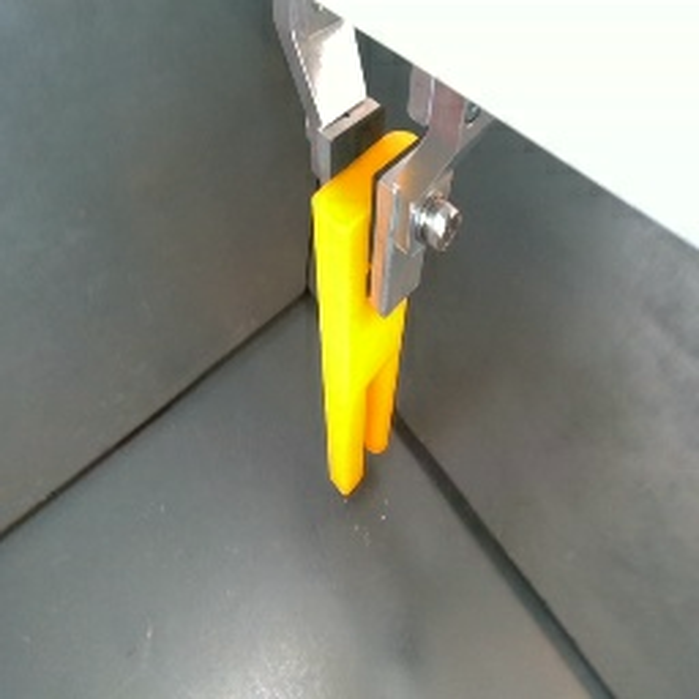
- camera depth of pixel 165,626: 23.4 centimeters
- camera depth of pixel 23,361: 24.3 centimeters
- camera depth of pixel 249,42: 28.3 centimeters
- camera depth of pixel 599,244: 22.0 centimeters
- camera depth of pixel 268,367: 30.6 centimeters
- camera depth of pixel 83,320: 25.5 centimeters
